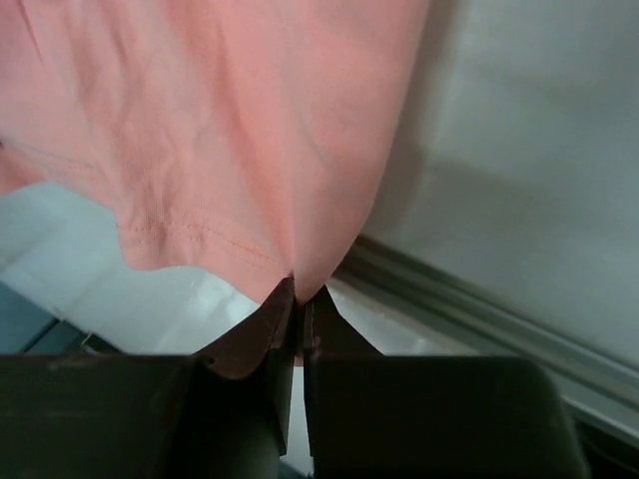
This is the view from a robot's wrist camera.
Need depth of the cloth seen at (220, 130) from the camera.
a) 28.8 centimeters
b) 58.4 centimeters
c) 14.2 centimeters
d) 118.6 centimeters
c
What's the camera depth reading for the spot at pixel (518, 41)?
a) 5.0 centimeters
b) 8.2 centimeters
b
How far from the camera would you say the spot at pixel (195, 27) is?
a) 18.2 centimeters
b) 12.0 centimeters
b
Would you say the spot at pixel (244, 64) sits under 30 centimeters away from the camera?
a) Yes
b) No
a
Find the distance between the spot at pixel (458, 203) and the camera.
a) 19.9 centimeters
b) 11.8 centimeters
c) 33.4 centimeters
b
Can you tell how far the spot at pixel (89, 208) is from the camera?
a) 26.5 centimeters
b) 10.2 centimeters
c) 16.5 centimeters
d) 6.3 centimeters
a
